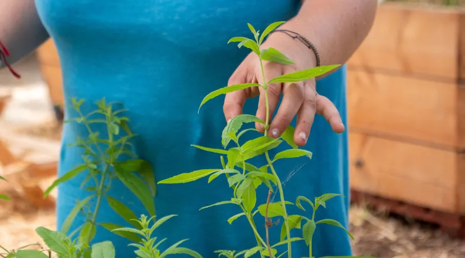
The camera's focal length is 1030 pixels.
- viewer distance to the dark bracelet at (302,41): 1.1 m
- point (117,22) z-depth: 1.3 m
- depth reading for point (152,142): 1.3 m
